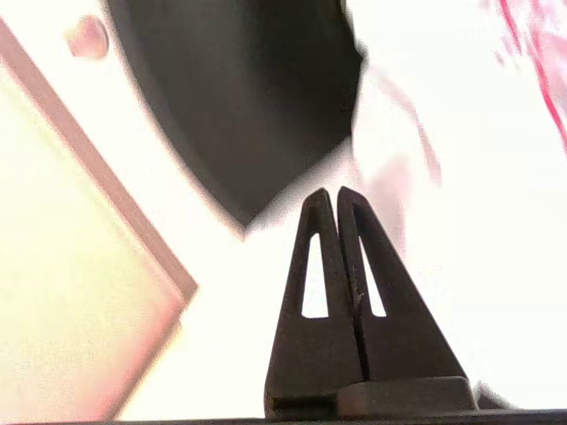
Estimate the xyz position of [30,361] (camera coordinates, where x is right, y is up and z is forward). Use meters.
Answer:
(-0.273, -0.161, 0.427)

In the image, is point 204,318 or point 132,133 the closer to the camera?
point 132,133

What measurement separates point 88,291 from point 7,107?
23.3cm

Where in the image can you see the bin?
[244,100]

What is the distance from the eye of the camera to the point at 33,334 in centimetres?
43.5

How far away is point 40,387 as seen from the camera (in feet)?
1.413

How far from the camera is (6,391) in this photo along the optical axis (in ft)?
1.323

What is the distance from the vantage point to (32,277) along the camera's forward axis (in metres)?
0.446

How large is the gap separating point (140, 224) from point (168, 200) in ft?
0.229

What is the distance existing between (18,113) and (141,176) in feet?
0.484

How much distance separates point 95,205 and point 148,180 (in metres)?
0.078

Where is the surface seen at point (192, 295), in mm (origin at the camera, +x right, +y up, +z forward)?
(-141, -129, 609)

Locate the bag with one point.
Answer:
(514, 194)

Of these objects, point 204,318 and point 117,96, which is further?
point 204,318

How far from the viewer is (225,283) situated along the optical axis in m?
0.574

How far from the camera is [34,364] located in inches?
16.94

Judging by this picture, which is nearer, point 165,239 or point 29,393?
point 29,393

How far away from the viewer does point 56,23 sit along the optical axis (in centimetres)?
41.9

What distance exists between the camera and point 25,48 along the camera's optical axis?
44.6 centimetres
